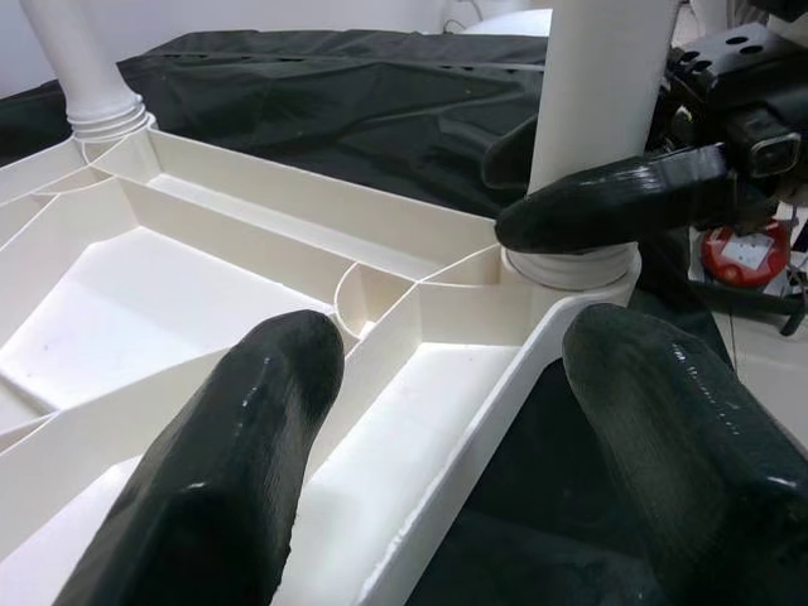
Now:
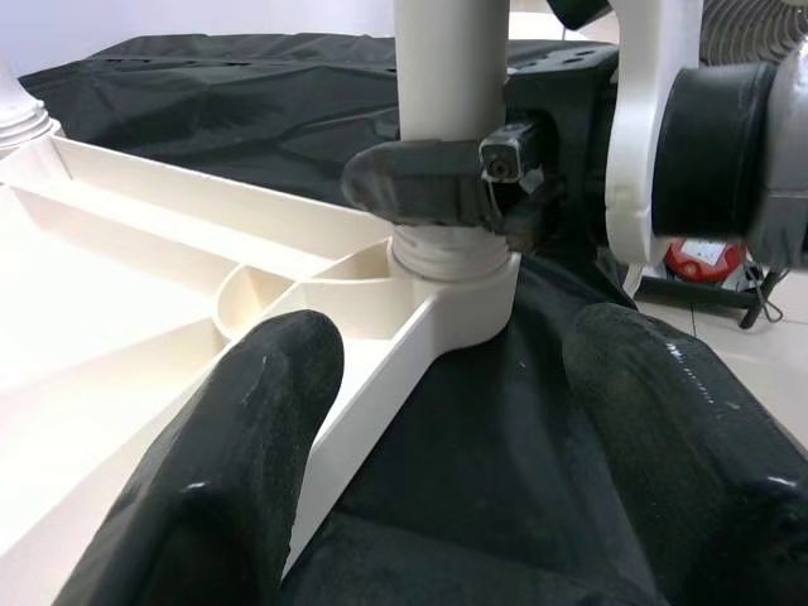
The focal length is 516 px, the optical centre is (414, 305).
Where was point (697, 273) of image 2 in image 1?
[738, 277]
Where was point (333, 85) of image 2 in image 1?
[393, 81]
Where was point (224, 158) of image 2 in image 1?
[286, 151]
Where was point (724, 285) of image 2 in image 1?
[766, 291]
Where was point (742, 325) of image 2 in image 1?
[784, 331]
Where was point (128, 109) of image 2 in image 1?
[192, 102]
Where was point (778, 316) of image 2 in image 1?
out of view
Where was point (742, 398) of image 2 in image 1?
on the gripper
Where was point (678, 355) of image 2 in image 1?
on the gripper
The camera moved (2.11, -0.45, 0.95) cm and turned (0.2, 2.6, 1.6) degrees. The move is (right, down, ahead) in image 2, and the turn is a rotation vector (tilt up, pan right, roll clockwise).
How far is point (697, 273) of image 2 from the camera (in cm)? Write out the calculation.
Same point in image 1: (738, 277)
Lens distortion: small
Without the rotation = (738, 277) rotated by (-0.2, -2.6, -1.6) degrees = (705, 271)
Parallax in x = 705 - 697 = 8 px, too small to triangulate
Depth ≈ 108.1 cm
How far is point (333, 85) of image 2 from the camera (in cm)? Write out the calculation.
Same point in image 1: (393, 81)
Lens distortion: small
Without the rotation = (393, 81) rotated by (-0.2, -2.6, -1.6) degrees = (363, 83)
Parallax in x = 363 - 333 = 30 px
Pixels from centre = 363 - 414 = -51 px
Depth = (focal length * move right - pixels from centre * move ahead) / parallax = (516 * 2.11 - (-51) * 0.95) / 30 = (1088.76 - (-48.45)) / 30 = 1137.21 / 30 = 37.9 cm
